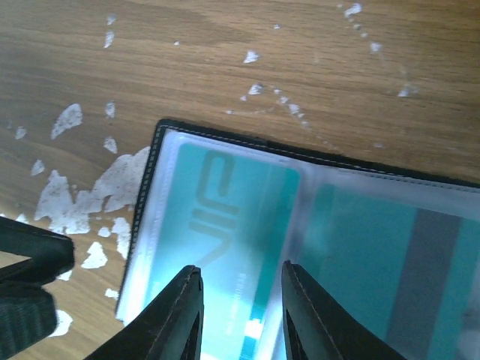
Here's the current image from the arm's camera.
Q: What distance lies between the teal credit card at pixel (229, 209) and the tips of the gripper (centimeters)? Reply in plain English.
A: The gap between the jaw tips and the teal credit card at pixel (229, 209) is about 3.4 cm.
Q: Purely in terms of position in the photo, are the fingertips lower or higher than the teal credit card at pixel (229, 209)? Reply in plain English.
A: In the photo, the fingertips appear lower than the teal credit card at pixel (229, 209).
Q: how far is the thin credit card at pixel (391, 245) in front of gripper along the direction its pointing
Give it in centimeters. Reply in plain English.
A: Measured along the approach axis, the fingertips are short of the thin credit card at pixel (391, 245) by 0.8 cm.
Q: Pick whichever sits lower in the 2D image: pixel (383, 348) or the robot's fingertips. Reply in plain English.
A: Pixel (383, 348) is lower in the 2D image.
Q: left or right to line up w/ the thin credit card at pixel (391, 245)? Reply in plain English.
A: Compared with the jaws, the thin credit card at pixel (391, 245) is off to the right.
